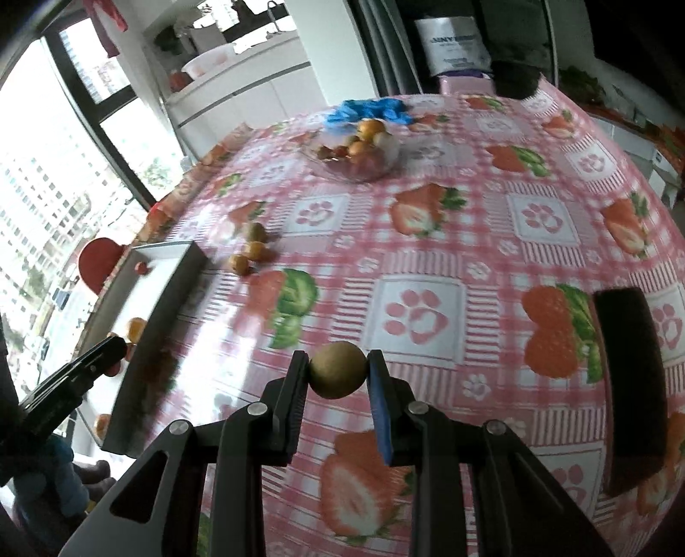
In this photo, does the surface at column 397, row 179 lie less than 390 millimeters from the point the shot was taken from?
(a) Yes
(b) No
(a) Yes

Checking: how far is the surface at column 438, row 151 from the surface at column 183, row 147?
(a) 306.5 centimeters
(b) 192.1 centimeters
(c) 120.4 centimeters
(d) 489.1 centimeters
(b) 192.1 centimeters

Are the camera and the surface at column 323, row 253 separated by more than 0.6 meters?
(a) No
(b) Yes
(a) No

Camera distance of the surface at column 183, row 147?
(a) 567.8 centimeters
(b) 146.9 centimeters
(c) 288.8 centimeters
(b) 146.9 centimeters

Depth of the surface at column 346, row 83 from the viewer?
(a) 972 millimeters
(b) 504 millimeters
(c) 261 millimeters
(a) 972 millimeters

